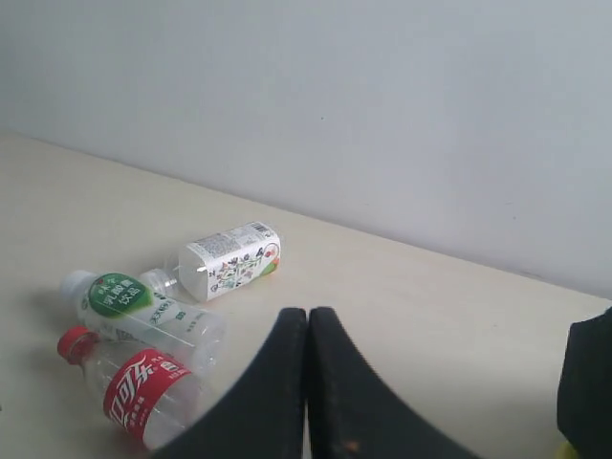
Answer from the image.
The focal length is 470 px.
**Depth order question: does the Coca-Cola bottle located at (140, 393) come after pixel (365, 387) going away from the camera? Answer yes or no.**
yes

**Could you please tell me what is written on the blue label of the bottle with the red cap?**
Its label is actually red, not blue.

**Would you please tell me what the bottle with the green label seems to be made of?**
It seems to be made of clear plastic.

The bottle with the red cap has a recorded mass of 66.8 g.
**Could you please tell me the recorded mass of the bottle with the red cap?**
The recorded mass of the bottle with the red cap is 66.8 g.

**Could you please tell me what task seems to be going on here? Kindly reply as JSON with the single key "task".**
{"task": "reaching toward or picking up bottles lying on a table"}

